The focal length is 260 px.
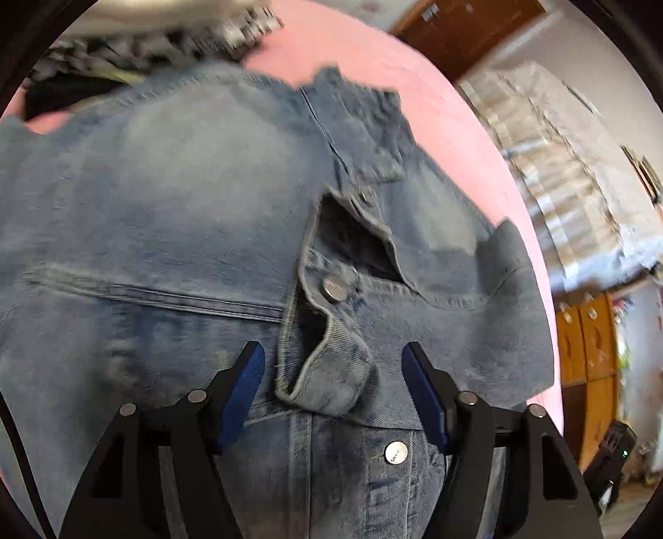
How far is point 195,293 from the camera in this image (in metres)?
0.10

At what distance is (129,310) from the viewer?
8.6 cm

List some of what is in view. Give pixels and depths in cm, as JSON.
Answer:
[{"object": "metal button", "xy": [335, 288], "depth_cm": 14.4}, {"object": "denim jacket", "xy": [165, 199], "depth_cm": 11.1}]

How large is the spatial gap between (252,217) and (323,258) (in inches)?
1.88

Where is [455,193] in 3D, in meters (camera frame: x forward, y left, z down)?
(0.288, -0.157, -0.099)

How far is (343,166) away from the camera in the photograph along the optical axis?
0.19 metres

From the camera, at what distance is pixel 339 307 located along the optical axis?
14.1 centimetres

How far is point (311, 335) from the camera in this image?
0.13 m

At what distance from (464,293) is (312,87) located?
0.807 ft

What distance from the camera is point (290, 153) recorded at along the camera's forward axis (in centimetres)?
17.0

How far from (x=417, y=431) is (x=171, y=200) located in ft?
0.67

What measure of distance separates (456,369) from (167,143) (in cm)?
25.8

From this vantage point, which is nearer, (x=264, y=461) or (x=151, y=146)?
(x=264, y=461)

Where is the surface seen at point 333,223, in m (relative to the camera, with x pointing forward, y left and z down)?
(0.166, -0.001, -0.030)

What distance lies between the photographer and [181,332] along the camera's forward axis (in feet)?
0.32

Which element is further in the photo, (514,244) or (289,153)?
(514,244)

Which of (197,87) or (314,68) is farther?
(314,68)

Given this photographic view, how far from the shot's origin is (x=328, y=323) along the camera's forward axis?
0.13 meters
